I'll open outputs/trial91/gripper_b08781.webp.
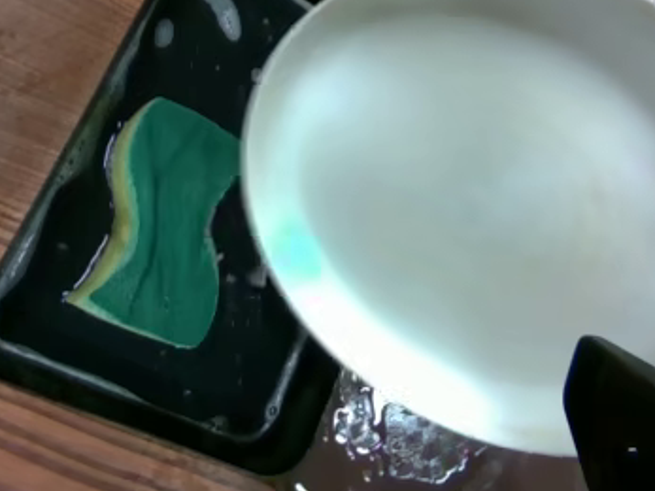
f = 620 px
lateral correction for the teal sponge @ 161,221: Left.
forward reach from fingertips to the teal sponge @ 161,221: 7.8 inches.
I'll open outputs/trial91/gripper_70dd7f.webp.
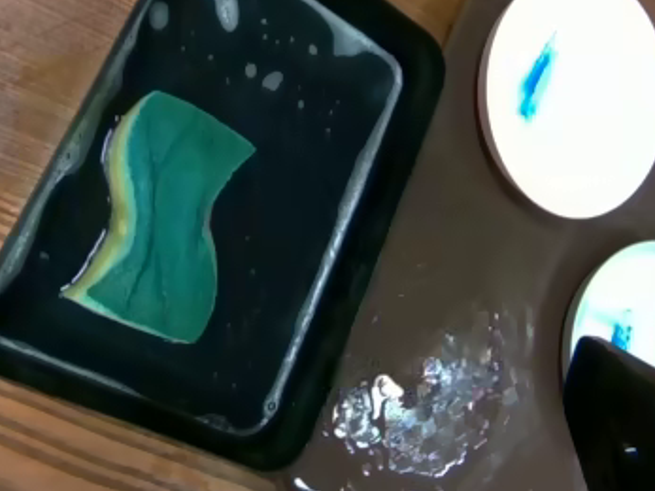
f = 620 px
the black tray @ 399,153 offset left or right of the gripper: 3.5 inches to the right.
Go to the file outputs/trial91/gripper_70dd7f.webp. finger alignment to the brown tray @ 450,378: 5.0 inches to the right; 9.7 inches down.
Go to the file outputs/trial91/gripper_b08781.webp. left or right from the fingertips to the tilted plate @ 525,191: Right.
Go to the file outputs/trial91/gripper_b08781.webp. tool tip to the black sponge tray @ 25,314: 9.6 inches.
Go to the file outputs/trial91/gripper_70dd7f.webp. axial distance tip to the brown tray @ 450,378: 9.2 inches.
